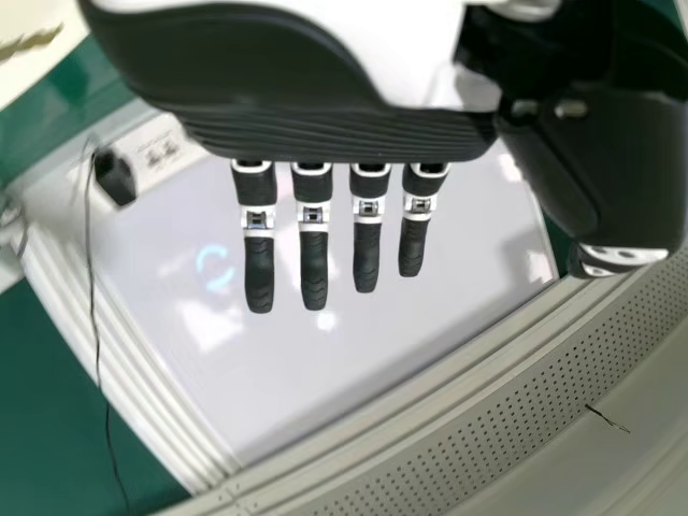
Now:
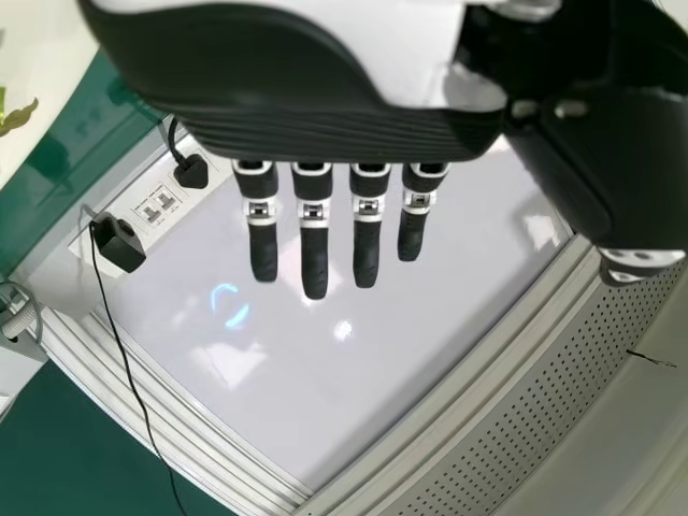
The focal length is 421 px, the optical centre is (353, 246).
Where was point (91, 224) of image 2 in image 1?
[93, 155]
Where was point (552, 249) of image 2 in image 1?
[536, 287]
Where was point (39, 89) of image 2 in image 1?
[65, 16]
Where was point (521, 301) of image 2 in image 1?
[492, 331]
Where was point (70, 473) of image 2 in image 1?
[18, 390]
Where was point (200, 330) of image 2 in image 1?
[173, 282]
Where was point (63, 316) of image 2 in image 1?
[48, 238]
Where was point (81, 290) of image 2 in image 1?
[70, 215]
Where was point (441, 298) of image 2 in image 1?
[413, 308]
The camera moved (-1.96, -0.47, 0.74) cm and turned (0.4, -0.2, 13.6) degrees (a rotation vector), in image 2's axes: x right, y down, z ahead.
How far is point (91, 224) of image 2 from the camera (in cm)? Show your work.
Same point in image 1: (93, 155)
Lens distortion: too large to triangulate
Depth by eye ≈ 40.2 cm
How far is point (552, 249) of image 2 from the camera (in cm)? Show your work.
Same point in image 1: (536, 287)
Lens distortion: too large to triangulate
Depth by eye ≈ 71.6 cm
